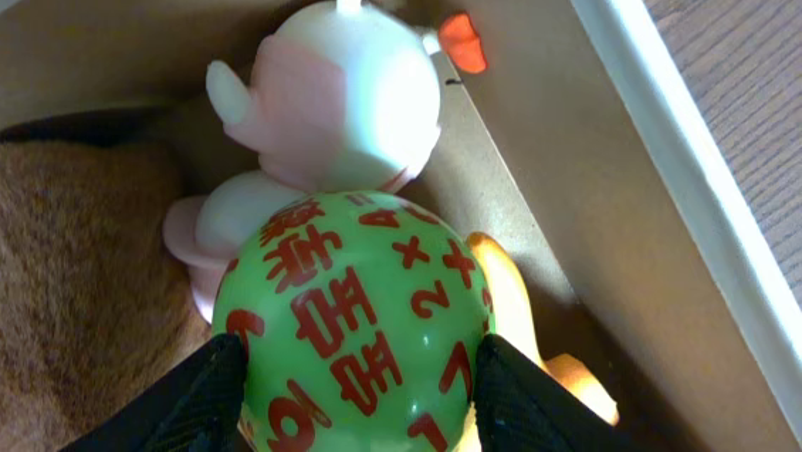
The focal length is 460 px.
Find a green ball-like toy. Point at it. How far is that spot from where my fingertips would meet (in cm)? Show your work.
Where the fingertips would meet: at (345, 360), depth ≈ 9.5 cm
Green ball-like toy: at (352, 303), depth ≈ 8.1 cm
Ahead = object depth - fingertip depth = 8.1 - 9.5 = -1.4 cm
Right of the fingertips ≈ 0.1 cm
Down from the fingertips ≈ -1.5 cm
Straight-line distance = sqrt(ahead^2 + right^2 + down^2) = sqrt((-1.4)^2 + 0.1^2 + (-1.5)^2) = 2.1 cm
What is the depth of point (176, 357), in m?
0.121
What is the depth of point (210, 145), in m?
0.164
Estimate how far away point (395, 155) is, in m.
0.119
